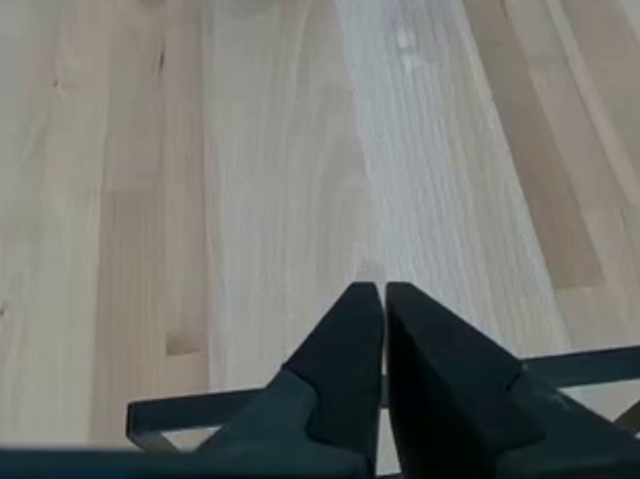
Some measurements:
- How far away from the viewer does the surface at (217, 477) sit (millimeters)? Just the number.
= 35
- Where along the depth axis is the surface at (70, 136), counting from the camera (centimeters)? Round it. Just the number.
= 51
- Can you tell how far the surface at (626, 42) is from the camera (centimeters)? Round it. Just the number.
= 52
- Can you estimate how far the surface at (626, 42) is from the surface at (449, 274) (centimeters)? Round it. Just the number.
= 28
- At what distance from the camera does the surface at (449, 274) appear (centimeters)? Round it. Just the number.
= 39
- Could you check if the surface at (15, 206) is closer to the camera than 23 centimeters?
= no
